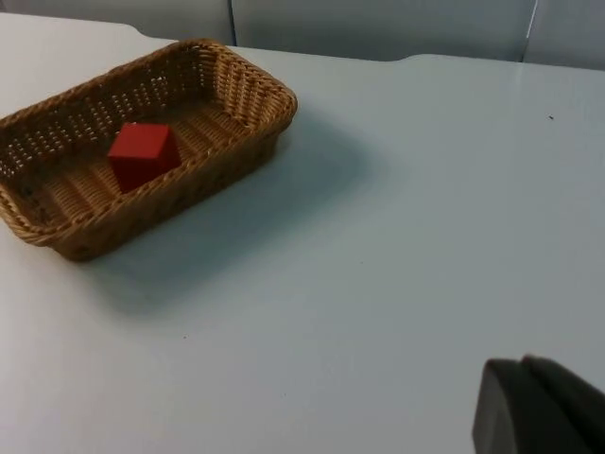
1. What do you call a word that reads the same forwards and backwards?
A word that reads the same in both directions is called a palindrome.
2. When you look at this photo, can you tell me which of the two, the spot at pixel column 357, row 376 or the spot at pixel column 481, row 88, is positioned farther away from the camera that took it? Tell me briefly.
The spot at pixel column 481, row 88 is the farther one.
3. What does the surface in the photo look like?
It is a smooth, plain, pale tabletop that looks white to light grey.
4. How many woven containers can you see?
There is one woven container.
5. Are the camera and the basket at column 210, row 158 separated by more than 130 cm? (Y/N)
N
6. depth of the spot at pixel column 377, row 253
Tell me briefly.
Around 52.9 cm.
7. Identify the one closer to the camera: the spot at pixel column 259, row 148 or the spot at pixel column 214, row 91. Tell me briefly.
The spot at pixel column 259, row 148 is closer.
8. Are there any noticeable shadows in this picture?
Yes, there is a soft shadow on the pale surface beside the woven container.
